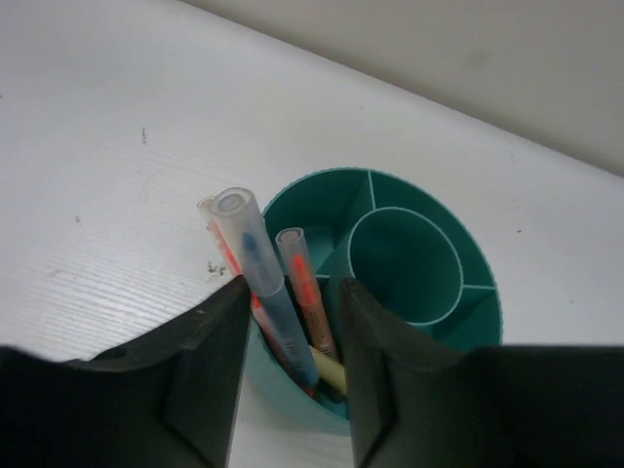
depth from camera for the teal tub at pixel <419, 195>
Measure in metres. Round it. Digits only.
0.24
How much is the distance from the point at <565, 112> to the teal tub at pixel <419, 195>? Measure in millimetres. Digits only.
329
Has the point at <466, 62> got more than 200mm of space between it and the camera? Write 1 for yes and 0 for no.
1
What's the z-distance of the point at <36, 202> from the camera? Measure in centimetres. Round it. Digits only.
26
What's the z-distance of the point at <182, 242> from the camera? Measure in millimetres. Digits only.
281
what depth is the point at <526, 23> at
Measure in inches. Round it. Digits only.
15
